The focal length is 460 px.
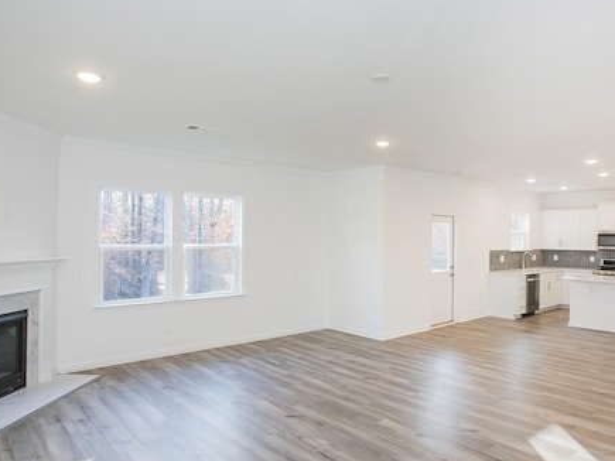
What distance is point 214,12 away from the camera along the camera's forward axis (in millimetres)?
2310

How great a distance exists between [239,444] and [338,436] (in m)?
0.76

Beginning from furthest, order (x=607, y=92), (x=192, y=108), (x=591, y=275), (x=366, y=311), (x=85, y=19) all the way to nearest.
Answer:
(x=591, y=275) → (x=366, y=311) → (x=192, y=108) → (x=607, y=92) → (x=85, y=19)

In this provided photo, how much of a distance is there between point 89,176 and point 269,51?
3.72 metres

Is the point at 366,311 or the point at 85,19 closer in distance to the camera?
the point at 85,19

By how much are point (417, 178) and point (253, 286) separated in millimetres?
3132

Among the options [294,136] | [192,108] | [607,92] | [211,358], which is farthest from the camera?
[211,358]

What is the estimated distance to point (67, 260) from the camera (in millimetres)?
5501

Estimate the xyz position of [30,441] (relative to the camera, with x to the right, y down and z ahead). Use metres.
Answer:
(-2.08, 1.59, 3.71)

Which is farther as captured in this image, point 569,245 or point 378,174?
point 569,245

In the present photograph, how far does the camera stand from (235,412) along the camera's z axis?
4.21 m

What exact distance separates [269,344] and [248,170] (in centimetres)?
254

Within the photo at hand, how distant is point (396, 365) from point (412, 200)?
9.38 feet

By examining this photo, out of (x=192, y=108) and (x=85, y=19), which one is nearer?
(x=85, y=19)

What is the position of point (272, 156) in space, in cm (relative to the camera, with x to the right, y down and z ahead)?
(-46, -100, 627)

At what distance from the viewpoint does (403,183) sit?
7.24m

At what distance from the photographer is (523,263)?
397 inches

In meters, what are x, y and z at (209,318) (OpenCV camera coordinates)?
(-1.33, 1.22, 6.58)

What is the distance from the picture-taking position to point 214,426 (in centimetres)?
391

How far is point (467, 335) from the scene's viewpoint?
7248 mm

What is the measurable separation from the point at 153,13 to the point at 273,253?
507cm

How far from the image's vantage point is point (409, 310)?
24.3 feet

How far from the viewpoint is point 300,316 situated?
7.56 metres
